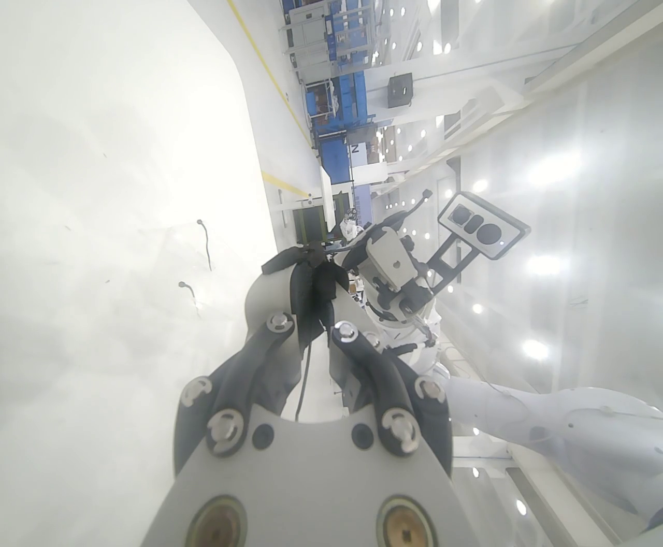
For this image, determine the depth of pixel (538, 102). Answer: Approx. 3.88 metres
Okay, pixel (71, 478) versus pixel (265, 18): which one's closer to the camera? Answer: Pixel (71, 478)
So how far away from us is pixel (387, 128) in this picture? Answer: Approx. 6.02 metres
